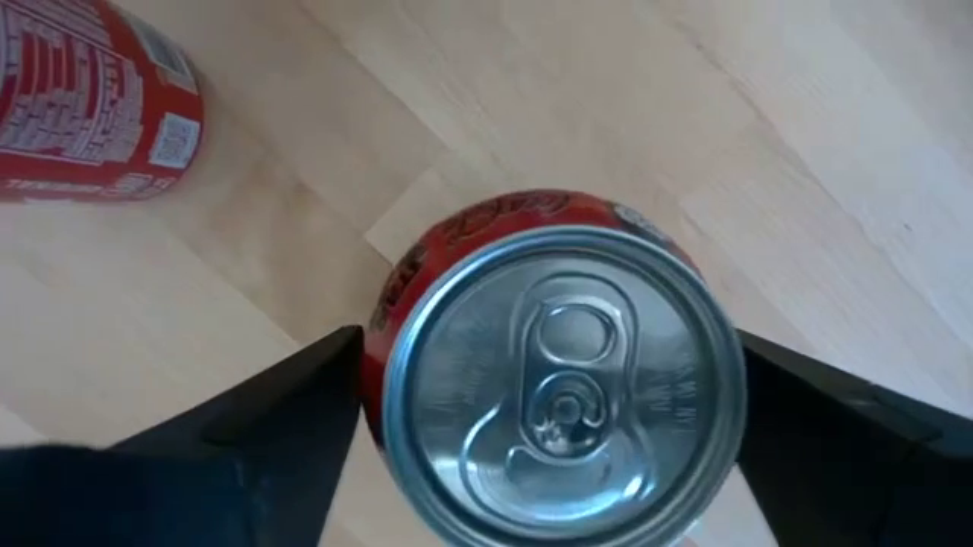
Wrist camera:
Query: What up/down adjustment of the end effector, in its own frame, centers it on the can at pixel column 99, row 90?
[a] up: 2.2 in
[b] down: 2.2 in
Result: a
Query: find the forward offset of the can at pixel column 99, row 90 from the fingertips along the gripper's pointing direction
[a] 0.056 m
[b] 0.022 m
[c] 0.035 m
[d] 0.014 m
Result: c
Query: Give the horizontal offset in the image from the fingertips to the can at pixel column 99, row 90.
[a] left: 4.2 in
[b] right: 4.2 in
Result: a
